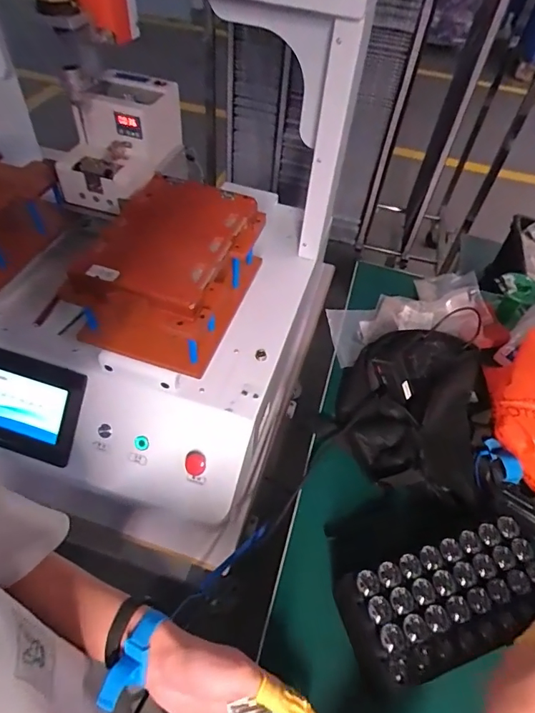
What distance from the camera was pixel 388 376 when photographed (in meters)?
0.620

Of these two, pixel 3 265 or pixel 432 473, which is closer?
pixel 432 473

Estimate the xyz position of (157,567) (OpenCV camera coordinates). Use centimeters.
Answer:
(-17.7, 34.0, 72.9)

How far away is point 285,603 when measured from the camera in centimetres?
50.9

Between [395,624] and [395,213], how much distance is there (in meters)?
1.743

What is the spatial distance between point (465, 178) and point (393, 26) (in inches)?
34.34

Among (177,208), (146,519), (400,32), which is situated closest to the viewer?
(177,208)

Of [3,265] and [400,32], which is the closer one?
[3,265]

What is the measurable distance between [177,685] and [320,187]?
0.693 meters

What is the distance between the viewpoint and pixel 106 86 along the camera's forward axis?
2.311ft

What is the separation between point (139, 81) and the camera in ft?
2.331

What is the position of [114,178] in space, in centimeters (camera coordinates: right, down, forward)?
(-23.3, -27.1, 68.9)

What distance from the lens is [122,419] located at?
25.81 inches

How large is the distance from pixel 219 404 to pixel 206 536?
223 mm

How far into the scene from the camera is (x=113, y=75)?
71.1 cm

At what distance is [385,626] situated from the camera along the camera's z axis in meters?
0.404

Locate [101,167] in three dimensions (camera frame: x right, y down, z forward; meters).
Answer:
(-0.252, -0.287, 0.688)

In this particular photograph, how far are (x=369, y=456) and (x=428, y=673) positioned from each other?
0.230m

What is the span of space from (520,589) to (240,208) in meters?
0.566

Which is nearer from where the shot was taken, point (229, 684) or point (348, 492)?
point (229, 684)

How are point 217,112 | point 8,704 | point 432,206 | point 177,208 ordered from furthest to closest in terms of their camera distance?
point 217,112
point 432,206
point 177,208
point 8,704

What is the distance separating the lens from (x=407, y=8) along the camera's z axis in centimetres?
105.5

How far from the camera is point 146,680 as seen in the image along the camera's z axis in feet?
1.209
